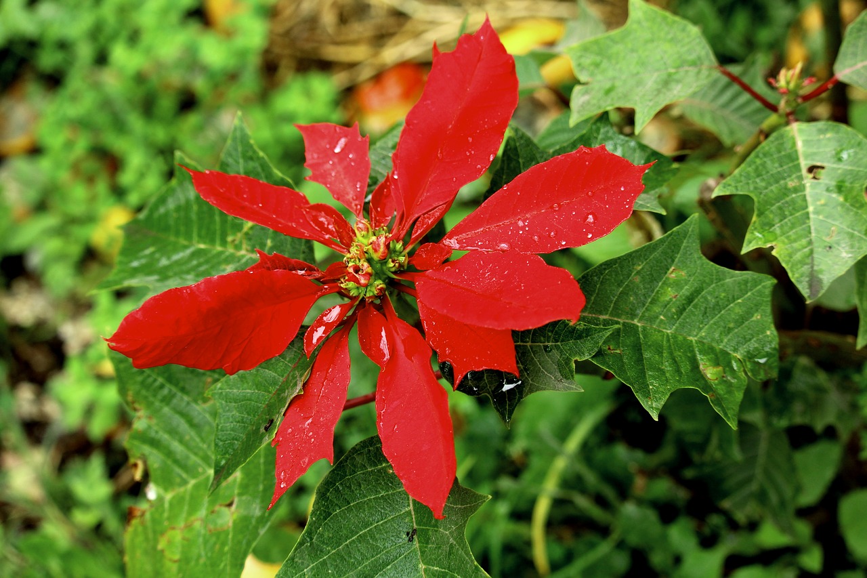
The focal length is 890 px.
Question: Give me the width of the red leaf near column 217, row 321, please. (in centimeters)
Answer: 4.2 centimeters.

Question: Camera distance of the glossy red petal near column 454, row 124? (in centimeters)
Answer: 41.7 centimeters.

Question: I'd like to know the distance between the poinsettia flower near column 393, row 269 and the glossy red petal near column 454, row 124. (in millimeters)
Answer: 75 millimeters.

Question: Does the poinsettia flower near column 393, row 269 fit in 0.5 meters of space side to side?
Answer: Yep.

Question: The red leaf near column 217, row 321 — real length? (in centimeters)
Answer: 9.3 centimeters.

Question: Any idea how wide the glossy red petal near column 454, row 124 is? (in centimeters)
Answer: 4.3 centimeters.

